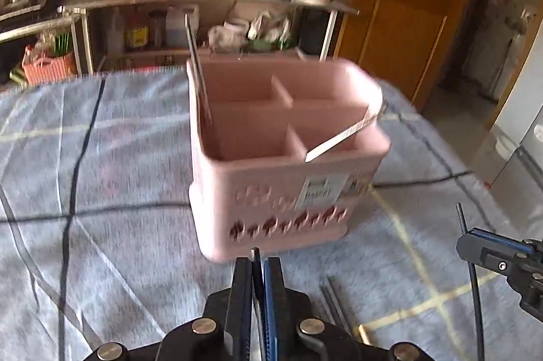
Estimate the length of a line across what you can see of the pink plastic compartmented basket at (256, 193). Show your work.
Real span ≈ 17.0 cm
Edges: (288, 58), (290, 248)
Apparent span = √((290 − 288)² + (248 − 58)²) = 190 px
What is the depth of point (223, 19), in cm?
141.4
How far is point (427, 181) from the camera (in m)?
0.373
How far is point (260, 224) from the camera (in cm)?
24.4
